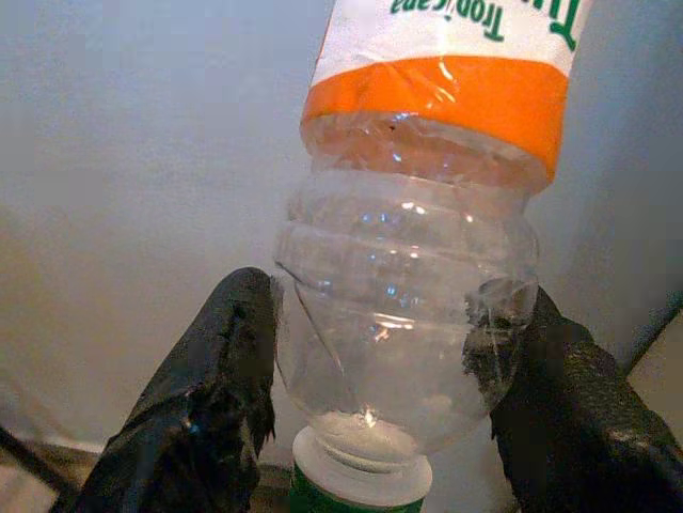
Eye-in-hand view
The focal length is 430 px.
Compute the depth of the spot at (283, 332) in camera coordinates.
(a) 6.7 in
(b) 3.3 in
(b)

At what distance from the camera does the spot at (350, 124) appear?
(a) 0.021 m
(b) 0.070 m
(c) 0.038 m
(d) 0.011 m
(b)

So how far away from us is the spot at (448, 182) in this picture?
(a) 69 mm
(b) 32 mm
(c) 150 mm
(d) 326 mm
(a)

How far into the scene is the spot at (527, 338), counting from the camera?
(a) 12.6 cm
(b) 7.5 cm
(b)

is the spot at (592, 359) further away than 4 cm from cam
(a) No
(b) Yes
(b)

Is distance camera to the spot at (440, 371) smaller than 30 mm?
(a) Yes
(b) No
(b)

